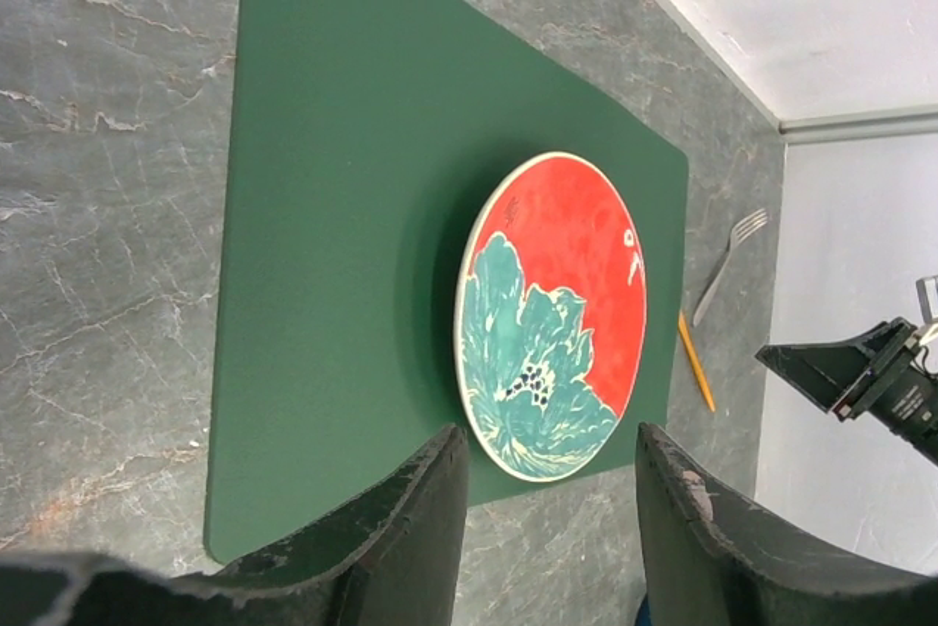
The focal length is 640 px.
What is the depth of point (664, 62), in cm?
56.8
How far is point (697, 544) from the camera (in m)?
0.083
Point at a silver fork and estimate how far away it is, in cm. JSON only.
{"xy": [753, 221], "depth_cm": 79.2}
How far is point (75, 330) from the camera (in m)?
0.224
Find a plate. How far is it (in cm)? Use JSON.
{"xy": [549, 323], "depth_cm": 43.9}
